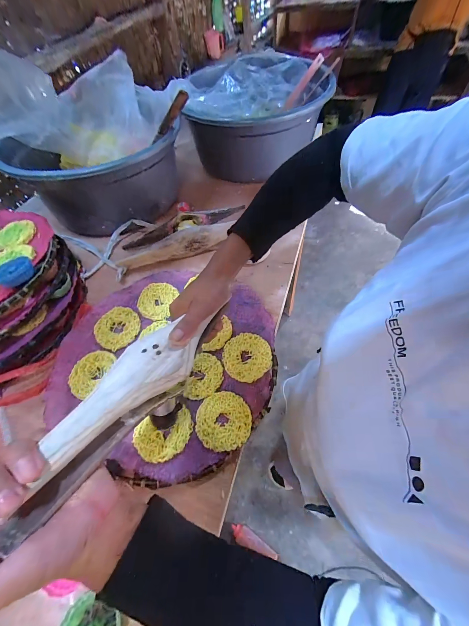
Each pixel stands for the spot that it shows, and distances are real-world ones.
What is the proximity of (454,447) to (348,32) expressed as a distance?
268.5 cm

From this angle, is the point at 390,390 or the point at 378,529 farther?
the point at 390,390

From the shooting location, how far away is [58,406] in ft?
1.255

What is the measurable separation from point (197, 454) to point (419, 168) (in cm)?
40.4

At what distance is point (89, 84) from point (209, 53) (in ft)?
4.856

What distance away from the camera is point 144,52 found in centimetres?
113.8

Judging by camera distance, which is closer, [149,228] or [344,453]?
[344,453]

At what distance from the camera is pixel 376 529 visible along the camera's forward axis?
201 millimetres

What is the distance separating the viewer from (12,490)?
0.154 metres

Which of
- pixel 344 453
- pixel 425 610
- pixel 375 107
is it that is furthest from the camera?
pixel 375 107

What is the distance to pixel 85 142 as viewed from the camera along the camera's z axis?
0.624m

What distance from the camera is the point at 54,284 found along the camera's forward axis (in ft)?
1.501

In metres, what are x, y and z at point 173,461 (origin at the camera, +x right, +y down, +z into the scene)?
(-0.082, 0.200, 0.337)

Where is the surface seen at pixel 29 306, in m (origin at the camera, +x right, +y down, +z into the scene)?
(-0.346, -0.010, 0.422)

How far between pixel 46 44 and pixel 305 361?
5.112 ft

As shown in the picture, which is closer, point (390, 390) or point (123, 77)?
point (390, 390)

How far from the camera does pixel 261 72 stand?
2.280 feet

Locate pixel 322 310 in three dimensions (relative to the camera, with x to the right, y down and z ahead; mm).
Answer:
(536, -18, 1526)

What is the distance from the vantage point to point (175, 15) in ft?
4.015

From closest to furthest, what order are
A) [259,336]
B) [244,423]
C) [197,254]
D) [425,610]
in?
[425,610]
[244,423]
[259,336]
[197,254]

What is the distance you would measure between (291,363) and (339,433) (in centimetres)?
109.5

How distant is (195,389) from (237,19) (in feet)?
8.573

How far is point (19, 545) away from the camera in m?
0.160
